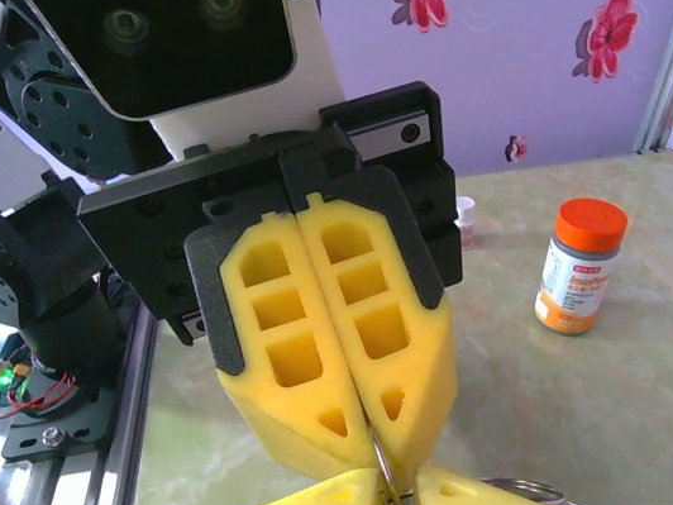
Operator: What's the depth of the vial seen at (591, 225) in this frame (cm)?
Robot: 36.7 cm
Operator: How big is the vial seen at (591, 225) along its longest side (cm)?
Robot: 11.3 cm
Operator: In the real world, how wide is the vial seen at (591, 225) (cm)?
Robot: 5.0 cm
